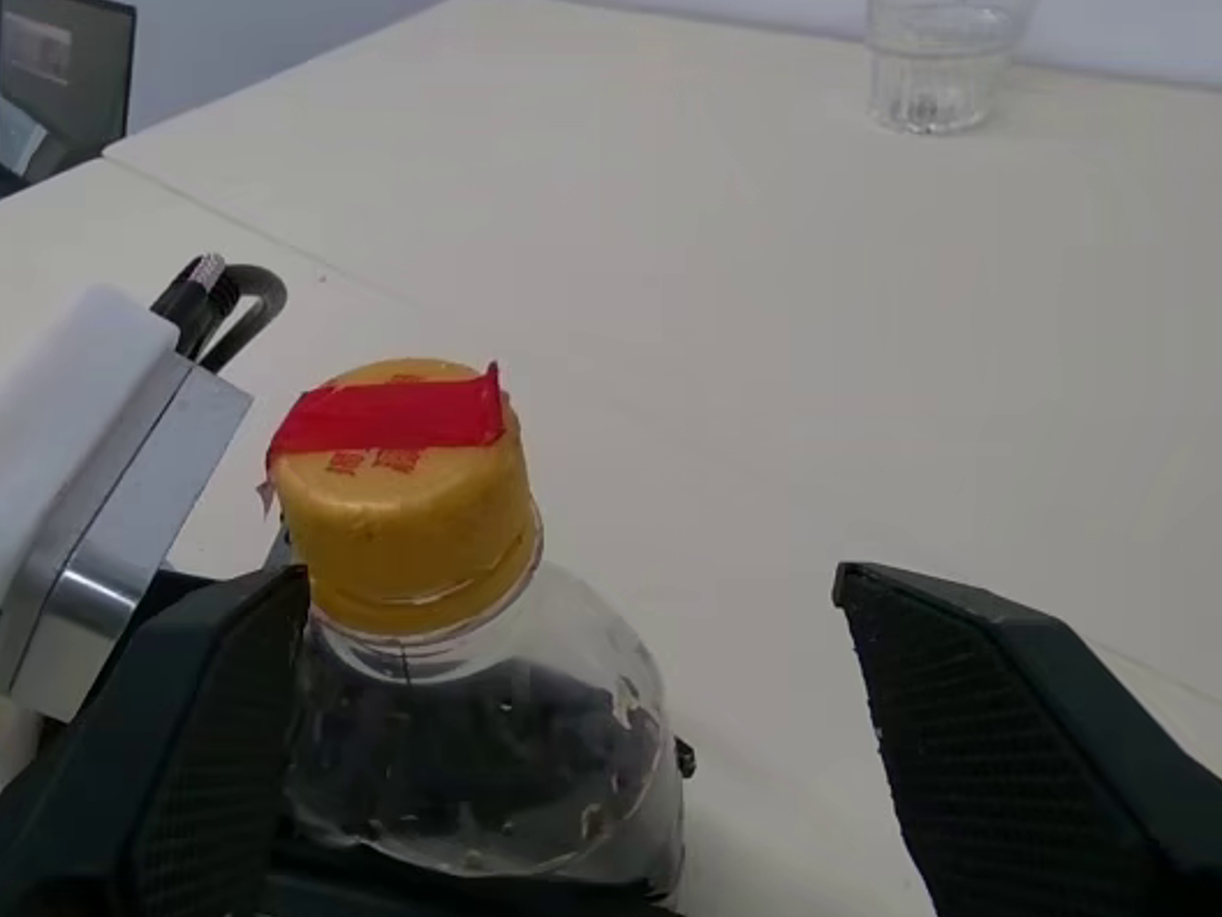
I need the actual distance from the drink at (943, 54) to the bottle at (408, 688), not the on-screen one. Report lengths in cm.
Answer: Estimated: 50.1 cm.
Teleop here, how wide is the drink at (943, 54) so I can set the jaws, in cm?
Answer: I'd estimate 6.3 cm.
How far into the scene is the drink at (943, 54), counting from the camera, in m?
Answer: Approximately 0.468 m.
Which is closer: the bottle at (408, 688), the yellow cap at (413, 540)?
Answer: It looks like the yellow cap is nearer.
